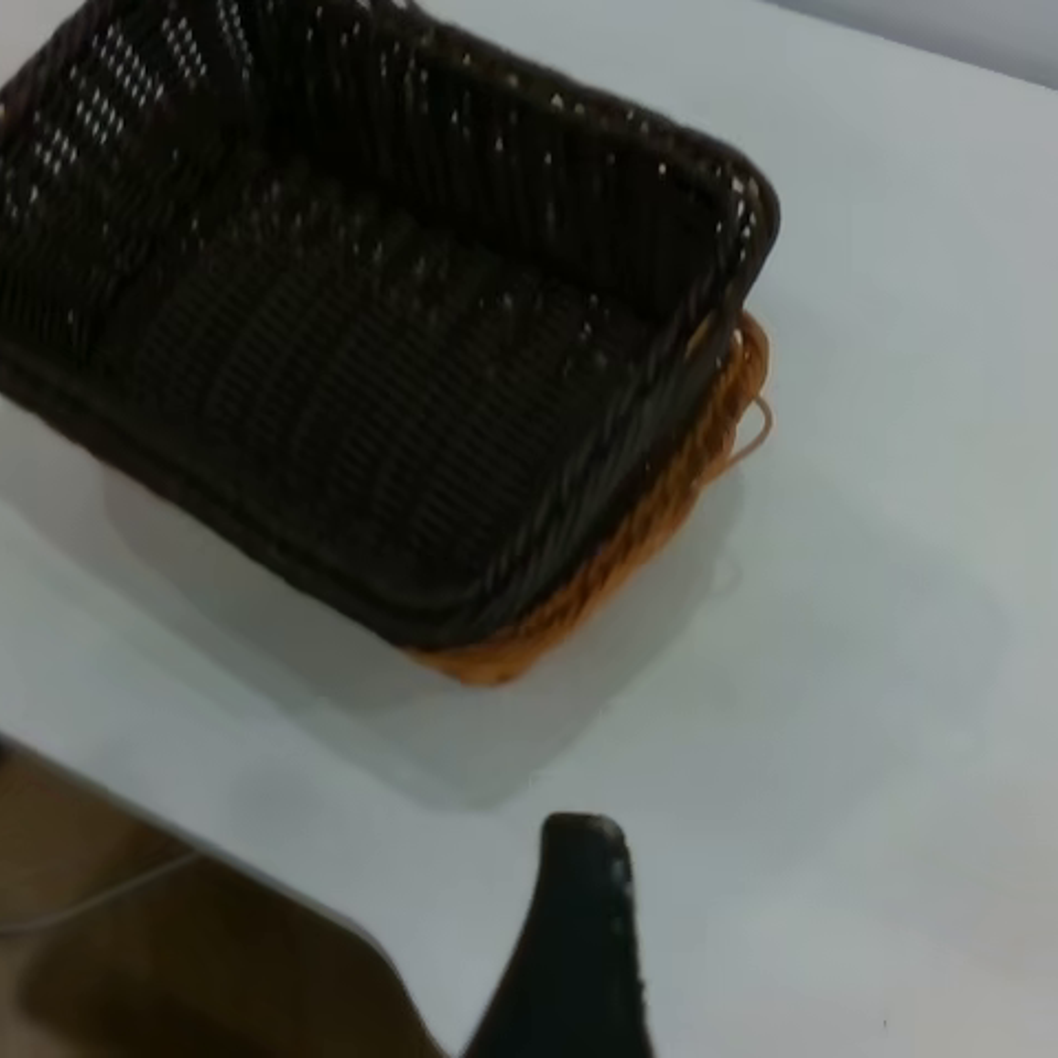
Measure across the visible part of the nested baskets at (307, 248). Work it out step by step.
Actual size ≈ 31.9 cm
Opposite edges: (12, 78), (708, 480)
Size in pixels = sqrt((708 - 12)^2 + (480 - 78)^2) = 804 px
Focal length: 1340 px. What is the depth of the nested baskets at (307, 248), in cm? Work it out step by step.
Depth = focal length * actual size / size in pixels = 1340 * 31.9 / 804 = 53.2 cm
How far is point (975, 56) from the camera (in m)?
0.75
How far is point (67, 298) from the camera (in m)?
0.58
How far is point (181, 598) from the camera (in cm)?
57.2
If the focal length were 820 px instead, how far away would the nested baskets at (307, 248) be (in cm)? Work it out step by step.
Depth = focal length * actual size / size in pixels = 820 * 31.9 / 804 = 32.5 cm
